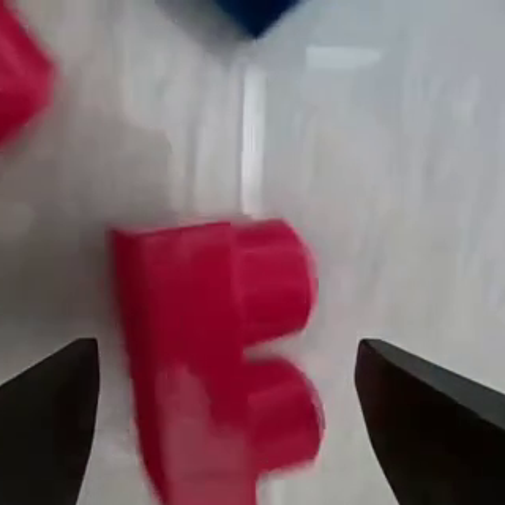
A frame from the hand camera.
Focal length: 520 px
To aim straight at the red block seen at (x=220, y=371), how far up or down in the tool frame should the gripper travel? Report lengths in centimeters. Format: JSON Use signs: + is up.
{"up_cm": 0.4}

